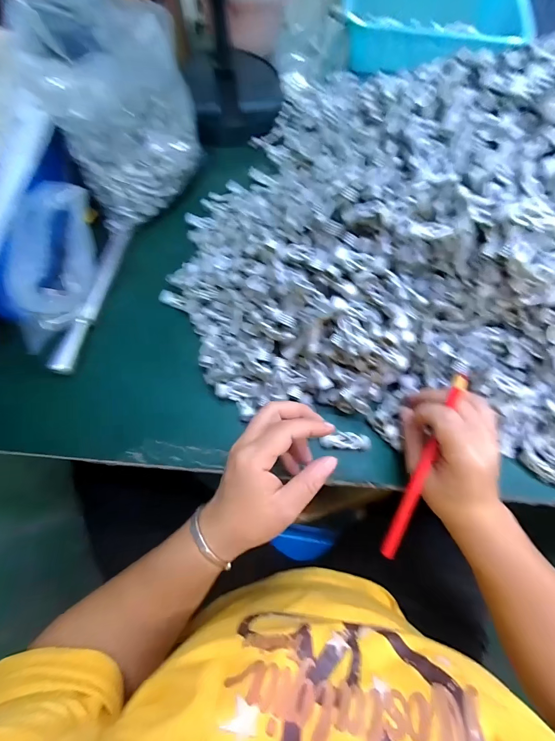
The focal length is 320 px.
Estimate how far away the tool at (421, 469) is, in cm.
27.6
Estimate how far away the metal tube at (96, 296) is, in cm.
35.2
